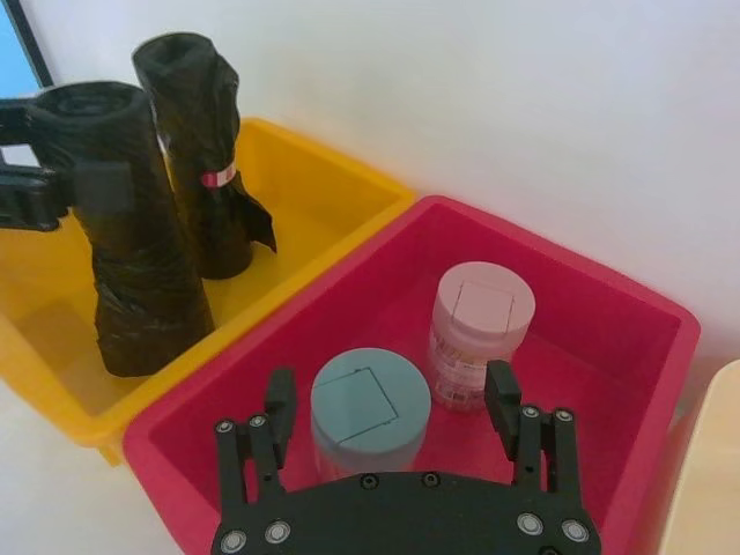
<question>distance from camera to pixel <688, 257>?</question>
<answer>25 cm</answer>
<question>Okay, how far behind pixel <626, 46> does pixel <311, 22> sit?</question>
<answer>11 cm</answer>
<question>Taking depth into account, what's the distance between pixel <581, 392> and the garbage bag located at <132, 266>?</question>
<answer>27 cm</answer>
